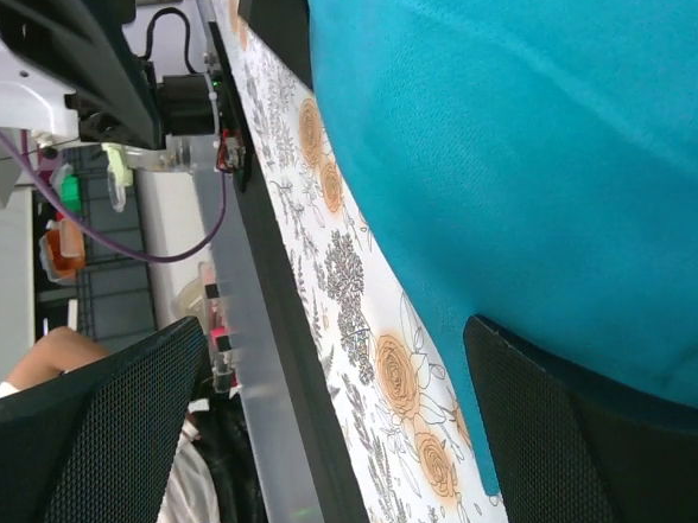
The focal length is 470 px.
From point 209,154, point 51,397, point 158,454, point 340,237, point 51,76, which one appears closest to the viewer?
point 51,397

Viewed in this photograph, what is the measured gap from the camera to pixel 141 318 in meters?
2.282

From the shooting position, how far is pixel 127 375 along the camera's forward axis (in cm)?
9.5

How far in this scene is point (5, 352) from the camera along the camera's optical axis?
230.8 centimetres

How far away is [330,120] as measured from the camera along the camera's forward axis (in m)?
0.174

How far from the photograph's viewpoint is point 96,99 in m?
0.188

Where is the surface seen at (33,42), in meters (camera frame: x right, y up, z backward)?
(-0.131, 0.091, -0.189)

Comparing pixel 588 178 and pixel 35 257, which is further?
pixel 35 257

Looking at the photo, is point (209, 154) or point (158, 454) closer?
point (158, 454)

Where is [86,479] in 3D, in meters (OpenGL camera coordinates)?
(-0.046, -0.038, -0.079)

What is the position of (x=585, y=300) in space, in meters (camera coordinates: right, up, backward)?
(0.051, -0.008, -0.100)

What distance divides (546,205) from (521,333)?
0.119 ft

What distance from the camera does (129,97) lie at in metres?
0.173

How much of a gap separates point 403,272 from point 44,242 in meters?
2.817

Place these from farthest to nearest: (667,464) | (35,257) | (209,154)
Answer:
1. (35,257)
2. (209,154)
3. (667,464)

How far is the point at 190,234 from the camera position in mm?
2554

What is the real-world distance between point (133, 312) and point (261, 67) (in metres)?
2.225

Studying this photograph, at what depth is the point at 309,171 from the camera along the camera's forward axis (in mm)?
285

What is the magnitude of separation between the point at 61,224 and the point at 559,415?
2880 millimetres

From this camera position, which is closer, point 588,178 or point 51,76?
point 588,178

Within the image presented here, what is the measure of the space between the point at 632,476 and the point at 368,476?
230 millimetres

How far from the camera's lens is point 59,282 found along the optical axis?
95.69 inches

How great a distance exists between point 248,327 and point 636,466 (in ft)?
1.856
